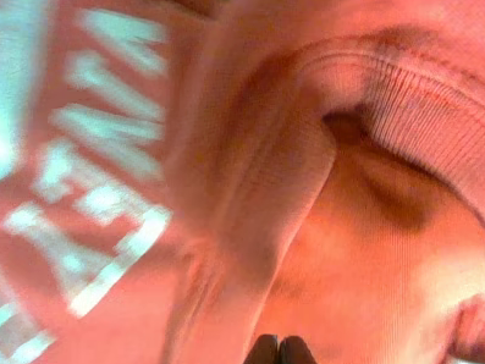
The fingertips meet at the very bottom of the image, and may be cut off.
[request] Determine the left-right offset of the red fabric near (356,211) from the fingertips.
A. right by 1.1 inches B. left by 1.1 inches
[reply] A
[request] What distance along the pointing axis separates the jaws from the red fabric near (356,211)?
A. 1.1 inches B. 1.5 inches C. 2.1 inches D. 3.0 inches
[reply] C
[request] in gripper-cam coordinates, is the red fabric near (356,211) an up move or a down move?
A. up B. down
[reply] A
